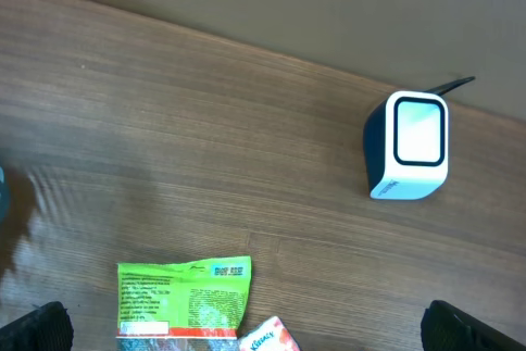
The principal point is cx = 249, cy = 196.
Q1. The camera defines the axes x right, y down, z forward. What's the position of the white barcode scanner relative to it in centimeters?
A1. (19.4, -8.3, 42.8)

